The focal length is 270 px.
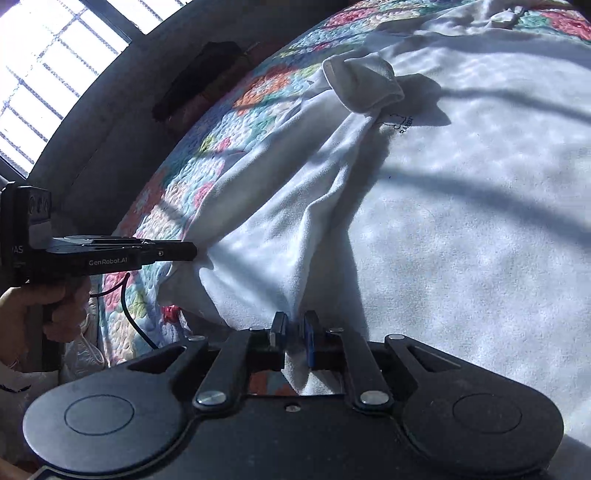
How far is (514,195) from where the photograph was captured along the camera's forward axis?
0.416ft

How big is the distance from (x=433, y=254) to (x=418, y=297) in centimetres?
2.7

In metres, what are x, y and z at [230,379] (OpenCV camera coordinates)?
(-0.016, 0.031, 0.064)

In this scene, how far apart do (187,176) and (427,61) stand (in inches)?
17.45

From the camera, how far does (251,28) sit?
77.7 cm

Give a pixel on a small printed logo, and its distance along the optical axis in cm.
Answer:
(400, 123), 21.2 cm

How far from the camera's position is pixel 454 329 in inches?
4.89

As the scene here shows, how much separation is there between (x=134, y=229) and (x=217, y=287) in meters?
0.430

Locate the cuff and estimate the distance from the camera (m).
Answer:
(364, 86), 0.221 m

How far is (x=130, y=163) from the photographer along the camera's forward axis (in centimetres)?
82.1

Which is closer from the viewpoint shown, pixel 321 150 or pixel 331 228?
pixel 331 228

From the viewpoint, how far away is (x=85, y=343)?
0.355 metres

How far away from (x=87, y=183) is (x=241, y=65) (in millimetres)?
678

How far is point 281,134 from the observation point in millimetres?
253

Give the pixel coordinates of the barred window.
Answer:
(55, 74)

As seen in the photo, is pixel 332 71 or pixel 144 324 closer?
pixel 332 71

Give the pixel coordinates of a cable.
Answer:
(133, 317)

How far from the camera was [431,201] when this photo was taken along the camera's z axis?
0.163 metres

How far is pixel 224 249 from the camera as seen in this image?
21.6 centimetres

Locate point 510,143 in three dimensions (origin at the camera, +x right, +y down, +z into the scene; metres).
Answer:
(0.158, -0.082, 0.140)

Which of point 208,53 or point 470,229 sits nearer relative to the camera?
point 470,229
